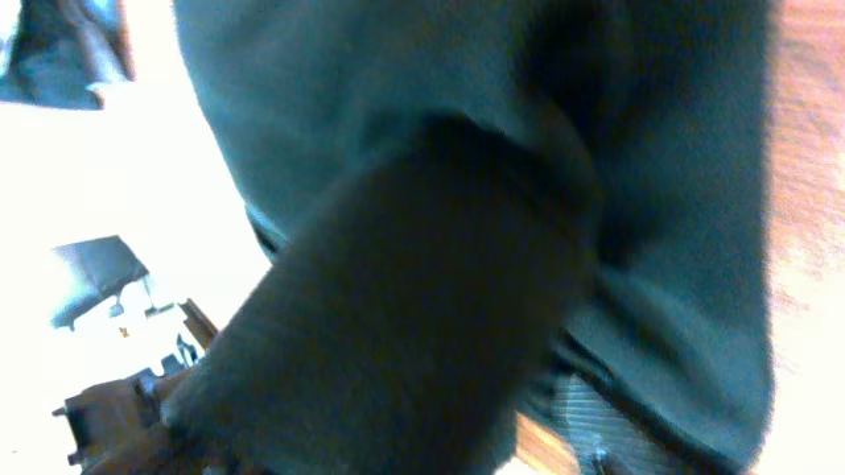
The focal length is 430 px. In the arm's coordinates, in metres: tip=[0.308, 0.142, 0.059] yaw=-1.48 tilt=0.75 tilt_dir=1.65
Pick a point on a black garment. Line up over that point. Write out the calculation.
Black garment: pixel (641, 131)
Spot straight below the gripper: (566, 278)
Error right in the picture ≈ 0.019 m
Error up in the picture ≈ 0.053 m
Picture right, in the arm's axes = (cos(yaw), sin(yaw)) = (cos(-1.48), sin(-1.48)) = (0.091, -0.996)
Picture up, in the arm's axes = (-sin(yaw), cos(yaw)) = (0.996, 0.091)
Move = error right × picture right + error up × picture up = 0.019 × (0.091, -0.996) + 0.053 × (0.996, 0.091) = (0.055, -0.014) m
Target = tip + move = (0.308, 0.142) + (0.055, -0.014) = (0.363, 0.128) m
Length of the move = √(0.055² + (-0.014)²) = 0.057 m
Lined up before the move (within 0.02 m)? 0.057 ≥ 0.02, so no
